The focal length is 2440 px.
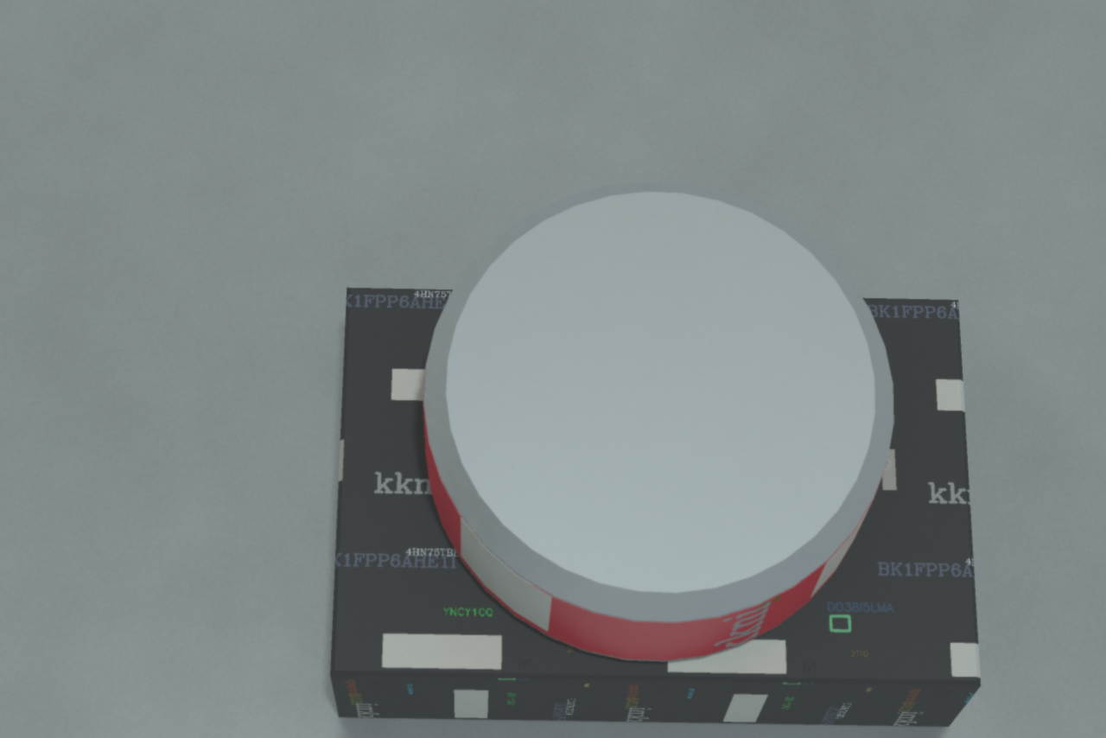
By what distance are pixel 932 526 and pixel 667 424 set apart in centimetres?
6.4

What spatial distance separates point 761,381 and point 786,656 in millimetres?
55

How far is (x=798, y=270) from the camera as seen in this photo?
44.5 centimetres

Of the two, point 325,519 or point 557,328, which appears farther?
point 325,519

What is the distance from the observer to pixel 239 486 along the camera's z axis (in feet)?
1.638

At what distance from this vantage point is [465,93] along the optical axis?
534mm

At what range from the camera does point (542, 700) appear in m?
0.467

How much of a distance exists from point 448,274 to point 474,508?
101mm

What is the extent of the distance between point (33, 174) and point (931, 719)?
8.71 inches

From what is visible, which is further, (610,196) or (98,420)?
(98,420)

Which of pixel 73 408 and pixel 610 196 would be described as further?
pixel 73 408

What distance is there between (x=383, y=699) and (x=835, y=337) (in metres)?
0.112

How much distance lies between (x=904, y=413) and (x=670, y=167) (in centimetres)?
8.8

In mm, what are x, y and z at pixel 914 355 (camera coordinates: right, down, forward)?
(71, -3, 478)

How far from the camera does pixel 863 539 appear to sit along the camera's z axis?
1.520ft

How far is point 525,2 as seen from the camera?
1.783ft

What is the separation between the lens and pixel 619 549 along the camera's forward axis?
1.393 feet

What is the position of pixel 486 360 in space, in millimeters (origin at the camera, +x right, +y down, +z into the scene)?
(-12, -1, 437)

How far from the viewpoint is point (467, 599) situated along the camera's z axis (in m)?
0.457

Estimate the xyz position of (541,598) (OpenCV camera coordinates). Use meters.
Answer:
(-0.002, 0.041, 0.431)

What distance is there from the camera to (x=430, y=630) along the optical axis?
17.88 inches
